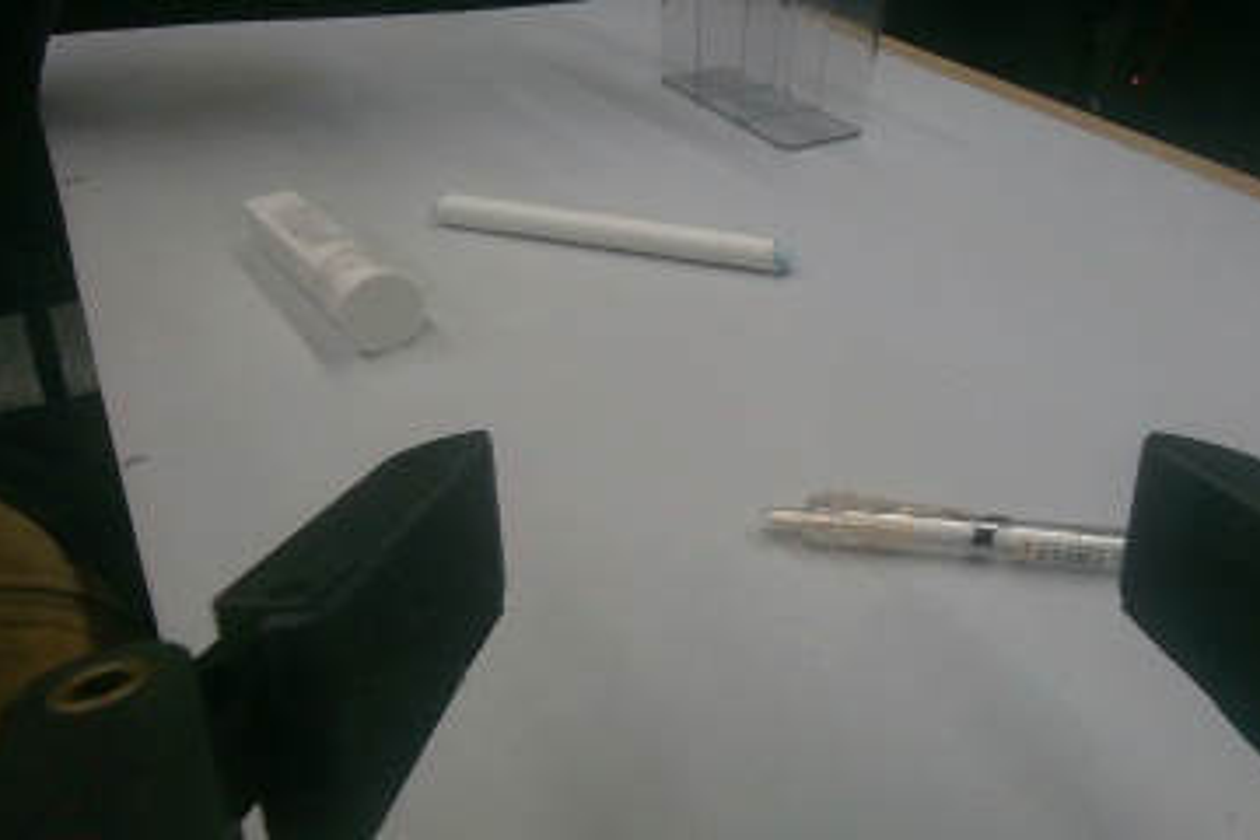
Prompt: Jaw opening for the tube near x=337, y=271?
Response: ~0.9 inches

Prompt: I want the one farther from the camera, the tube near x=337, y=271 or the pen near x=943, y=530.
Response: The tube

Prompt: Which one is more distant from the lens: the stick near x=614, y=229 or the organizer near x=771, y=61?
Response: The organizer

